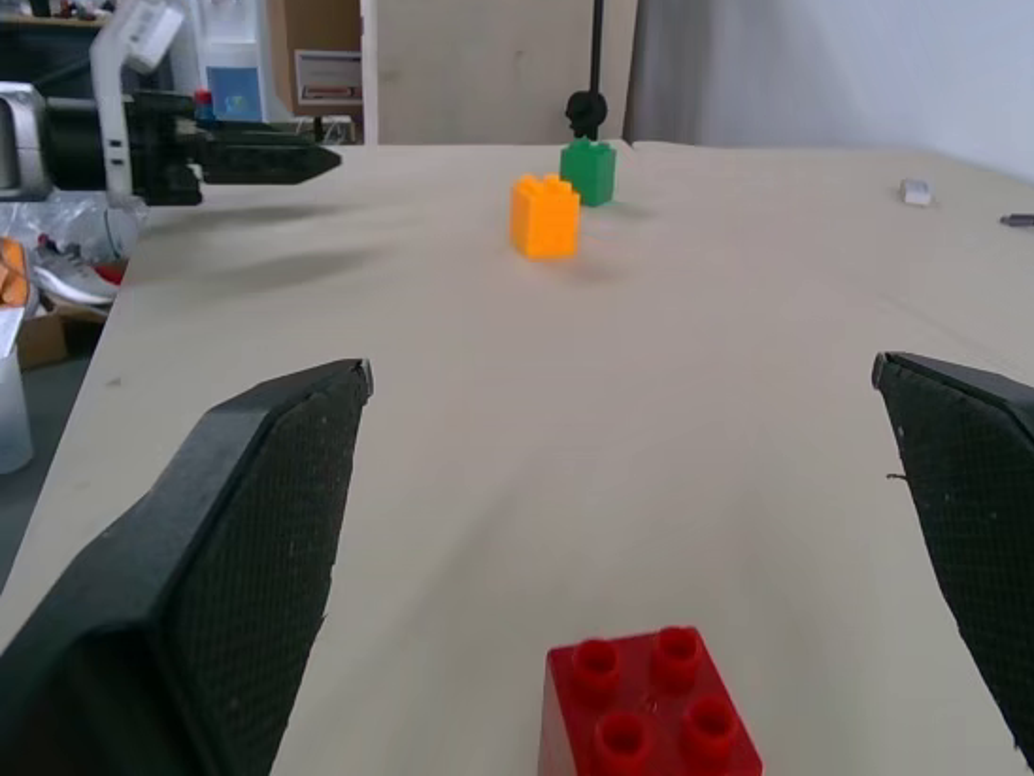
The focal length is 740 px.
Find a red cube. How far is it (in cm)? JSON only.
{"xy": [650, 720], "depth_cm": 13.2}
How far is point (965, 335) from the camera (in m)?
0.388
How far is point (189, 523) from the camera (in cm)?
6.1
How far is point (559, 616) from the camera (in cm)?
19.6
